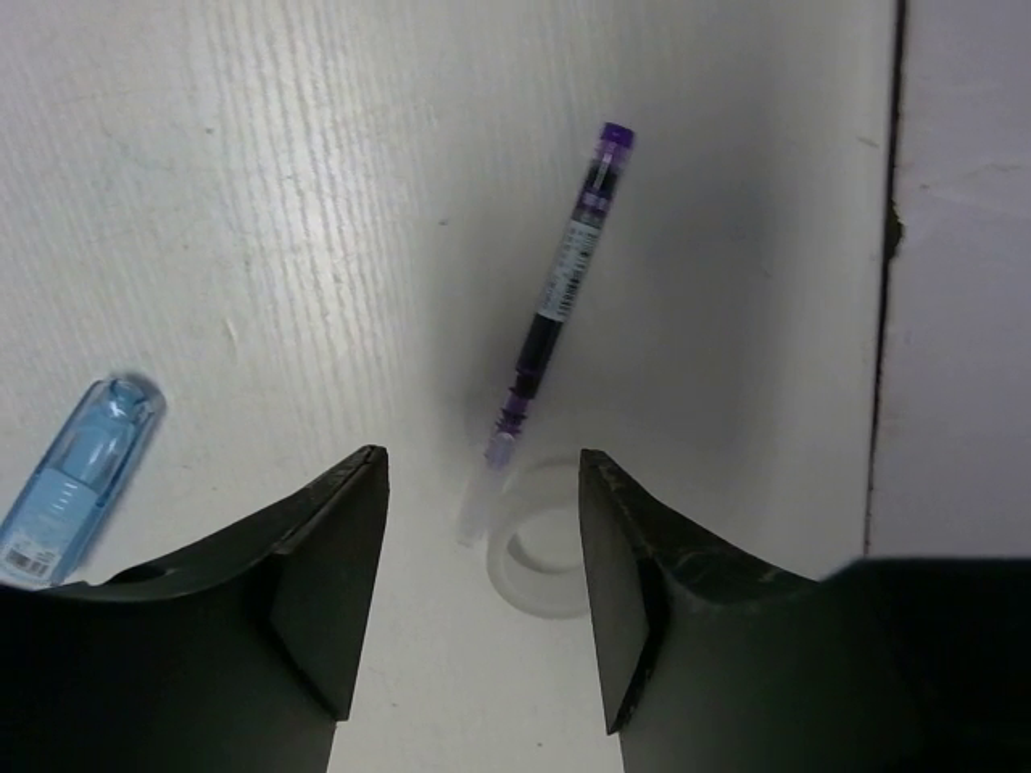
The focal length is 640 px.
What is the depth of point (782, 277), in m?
0.200
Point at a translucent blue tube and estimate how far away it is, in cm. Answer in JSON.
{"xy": [66, 500], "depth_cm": 20.8}
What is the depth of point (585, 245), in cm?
19.1
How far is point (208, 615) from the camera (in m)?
0.063
